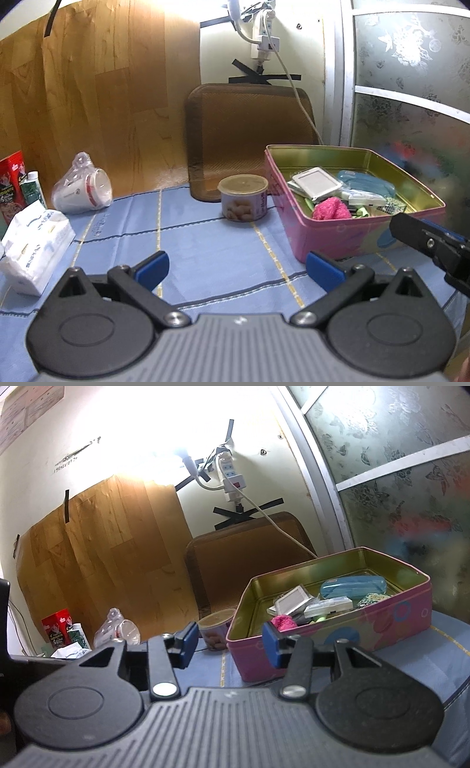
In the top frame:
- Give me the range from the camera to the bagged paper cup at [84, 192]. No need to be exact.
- approximately 16in
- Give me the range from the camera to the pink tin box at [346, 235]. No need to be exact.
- approximately 10in
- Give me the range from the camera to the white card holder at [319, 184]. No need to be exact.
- approximately 16in
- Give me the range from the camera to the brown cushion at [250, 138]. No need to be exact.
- approximately 22in
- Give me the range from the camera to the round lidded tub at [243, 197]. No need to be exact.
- approximately 14in
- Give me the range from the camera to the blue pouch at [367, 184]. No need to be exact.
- approximately 17in
